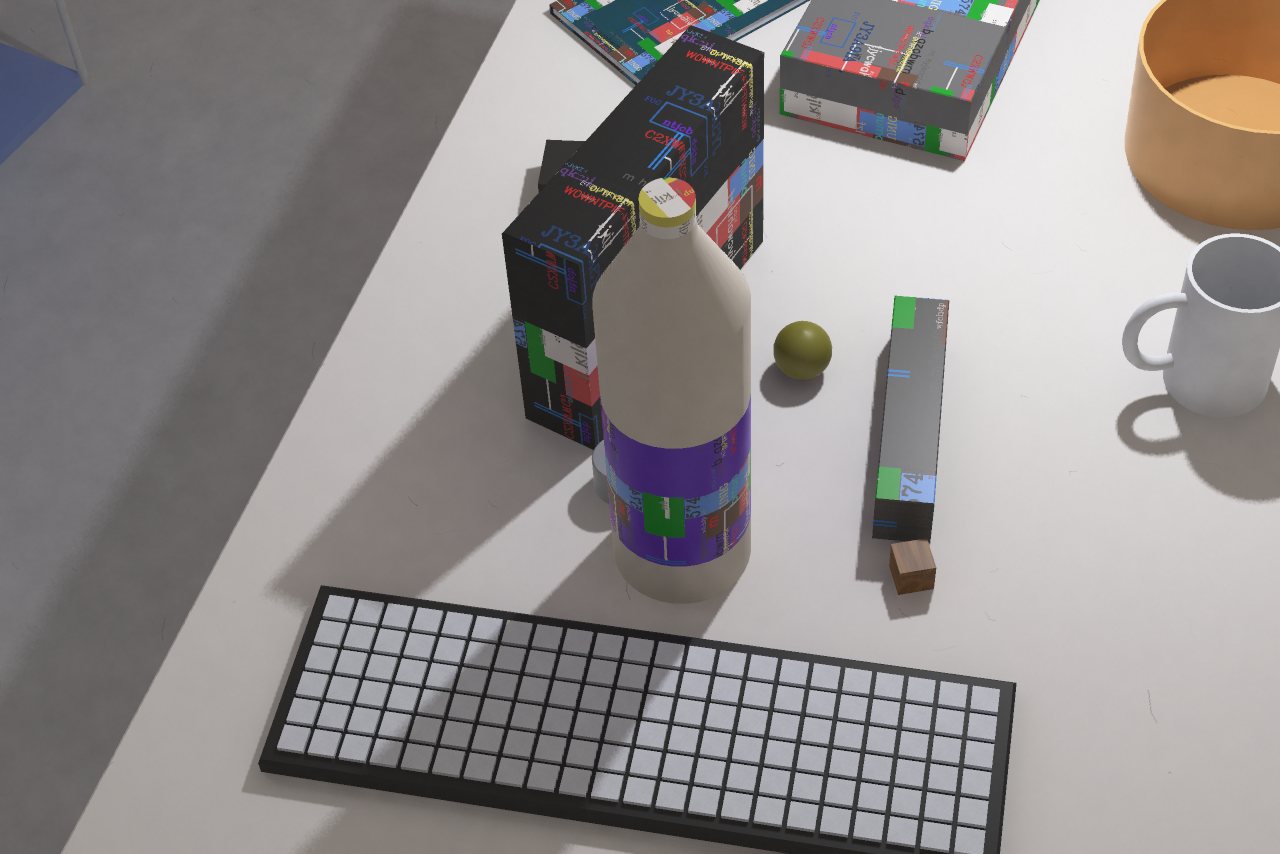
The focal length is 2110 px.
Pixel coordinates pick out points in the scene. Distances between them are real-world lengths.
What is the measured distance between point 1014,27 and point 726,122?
33.7 cm

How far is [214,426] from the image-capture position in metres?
2.364

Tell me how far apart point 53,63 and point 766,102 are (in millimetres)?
1444

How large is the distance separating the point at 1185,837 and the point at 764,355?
0.437 m

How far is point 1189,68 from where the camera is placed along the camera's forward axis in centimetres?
159.2

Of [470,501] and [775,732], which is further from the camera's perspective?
[470,501]

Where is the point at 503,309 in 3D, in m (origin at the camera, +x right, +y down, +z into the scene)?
(-0.096, -0.083, 1.484)

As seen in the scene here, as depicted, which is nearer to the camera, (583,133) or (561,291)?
(561,291)

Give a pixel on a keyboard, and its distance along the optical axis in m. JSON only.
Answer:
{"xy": [643, 729], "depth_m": 1.242}

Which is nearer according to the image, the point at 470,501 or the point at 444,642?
the point at 444,642

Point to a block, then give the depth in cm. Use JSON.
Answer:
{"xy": [912, 566], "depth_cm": 130.1}

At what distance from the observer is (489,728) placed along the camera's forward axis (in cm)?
124.7

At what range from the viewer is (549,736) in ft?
4.073

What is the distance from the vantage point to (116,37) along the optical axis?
110.24 inches

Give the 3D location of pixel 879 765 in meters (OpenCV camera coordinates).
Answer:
(0.139, 0.196, 1.220)

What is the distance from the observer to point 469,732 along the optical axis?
124.5 centimetres

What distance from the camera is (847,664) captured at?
1.268 metres

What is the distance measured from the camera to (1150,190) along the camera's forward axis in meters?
1.528

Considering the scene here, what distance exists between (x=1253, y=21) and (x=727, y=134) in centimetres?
45.1
